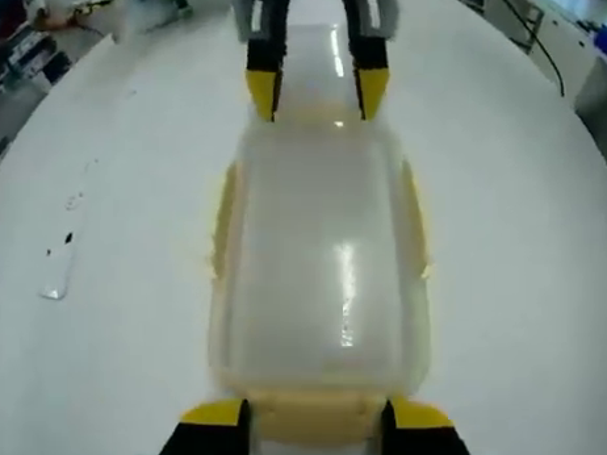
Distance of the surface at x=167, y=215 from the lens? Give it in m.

0.177 meters

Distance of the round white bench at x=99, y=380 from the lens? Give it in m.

0.126 meters

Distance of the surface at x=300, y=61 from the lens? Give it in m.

0.257 meters

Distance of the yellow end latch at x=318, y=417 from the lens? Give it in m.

0.101 meters

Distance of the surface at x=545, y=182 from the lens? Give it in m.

0.163 meters

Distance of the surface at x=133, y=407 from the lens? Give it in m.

0.118 meters

